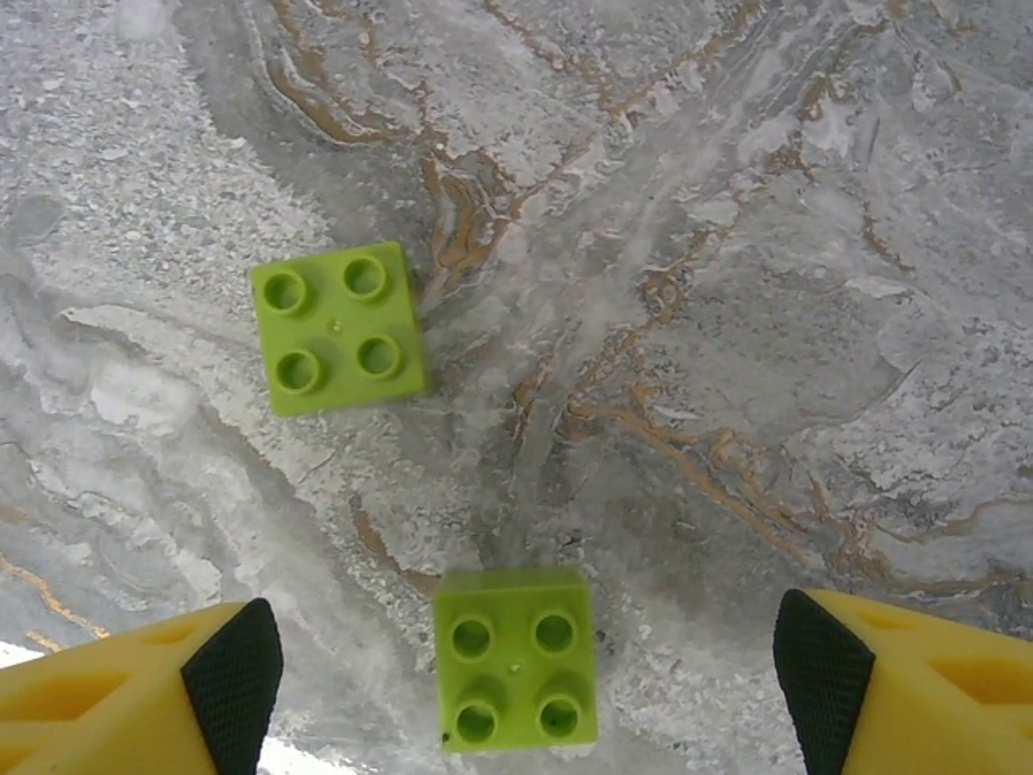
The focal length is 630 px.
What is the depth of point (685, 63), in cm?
15.4
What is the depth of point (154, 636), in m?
0.078
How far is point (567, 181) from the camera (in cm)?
15.2
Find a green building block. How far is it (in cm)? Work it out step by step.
Position in the image: (514, 653)
Edges: (436, 663), (592, 655)
Size in the image = sqrt((592 - 436)^2 + (663 - 655)^2) = 156 px
Actual size: about 3.1 cm
Depth = focal length * actual size / size in the image = 630 * 3.1 / 156 = 12.5 cm
